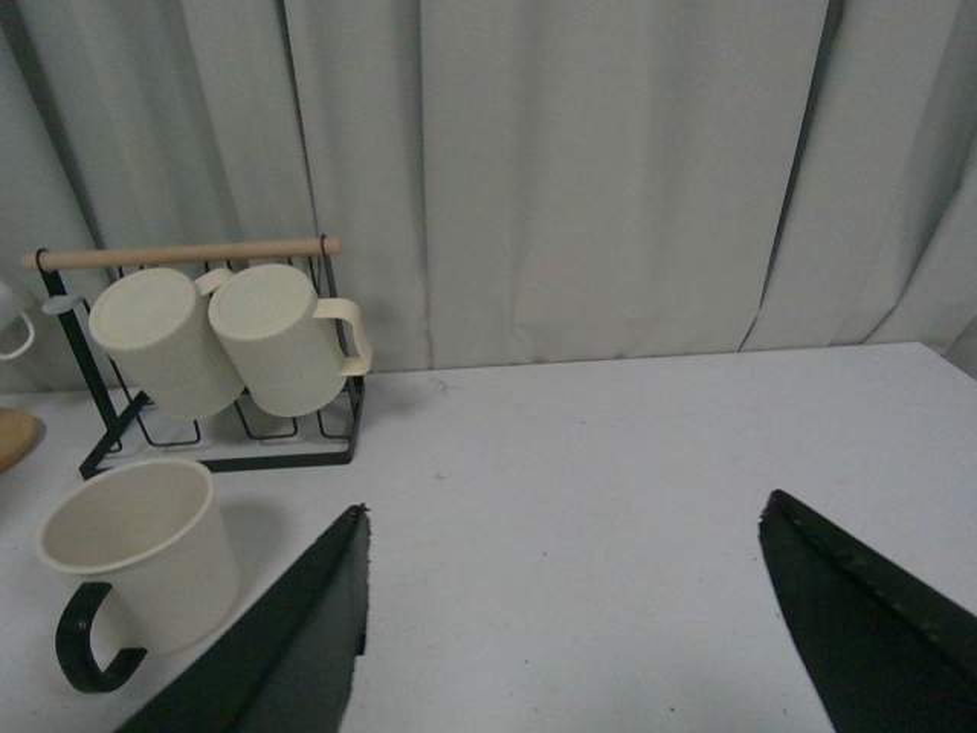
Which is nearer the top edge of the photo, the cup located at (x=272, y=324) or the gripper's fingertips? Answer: The cup located at (x=272, y=324).
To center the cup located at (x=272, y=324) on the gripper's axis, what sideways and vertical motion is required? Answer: Left: 159 millimetres and down: 111 millimetres.
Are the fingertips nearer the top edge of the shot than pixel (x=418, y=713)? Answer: Yes.
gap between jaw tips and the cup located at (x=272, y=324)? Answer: 360 millimetres.
